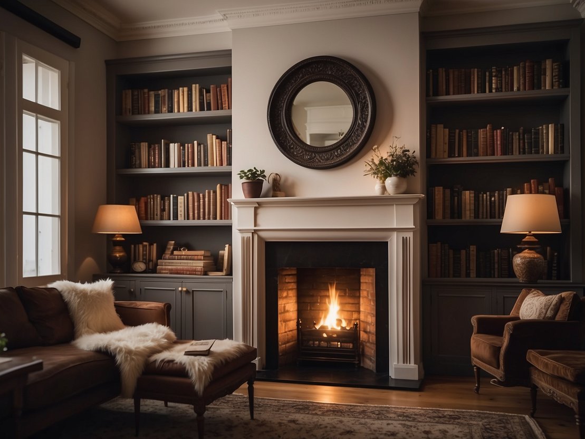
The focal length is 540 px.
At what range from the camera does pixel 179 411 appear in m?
3.57

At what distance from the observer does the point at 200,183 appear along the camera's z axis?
17.8ft

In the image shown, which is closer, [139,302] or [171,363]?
[171,363]

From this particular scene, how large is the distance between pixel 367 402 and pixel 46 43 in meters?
3.71

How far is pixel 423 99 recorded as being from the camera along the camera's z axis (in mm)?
4676

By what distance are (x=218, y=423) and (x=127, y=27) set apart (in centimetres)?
382

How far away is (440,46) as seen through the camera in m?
4.66

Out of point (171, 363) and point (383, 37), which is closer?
point (171, 363)

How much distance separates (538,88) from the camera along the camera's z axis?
15.0 feet

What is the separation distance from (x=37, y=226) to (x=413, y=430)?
3.15 m

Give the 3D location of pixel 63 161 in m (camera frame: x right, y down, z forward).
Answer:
(-1.92, -0.48, 4.55)

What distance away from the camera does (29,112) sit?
4.19m

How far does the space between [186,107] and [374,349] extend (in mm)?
2774

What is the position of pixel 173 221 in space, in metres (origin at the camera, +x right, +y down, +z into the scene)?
(-1.12, 0.02, 5.11)

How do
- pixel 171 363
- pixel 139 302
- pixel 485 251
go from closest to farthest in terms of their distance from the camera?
pixel 171 363
pixel 139 302
pixel 485 251

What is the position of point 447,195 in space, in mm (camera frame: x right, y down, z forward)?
(1342, -208, 4712)

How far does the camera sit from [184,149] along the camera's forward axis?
203 inches

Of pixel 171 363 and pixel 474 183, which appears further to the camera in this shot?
pixel 474 183

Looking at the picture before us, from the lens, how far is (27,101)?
4148 mm

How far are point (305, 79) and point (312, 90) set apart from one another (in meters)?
0.10

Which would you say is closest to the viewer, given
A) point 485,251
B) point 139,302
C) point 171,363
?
point 171,363

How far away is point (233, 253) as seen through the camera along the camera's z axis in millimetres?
4795

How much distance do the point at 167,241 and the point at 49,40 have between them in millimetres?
2104
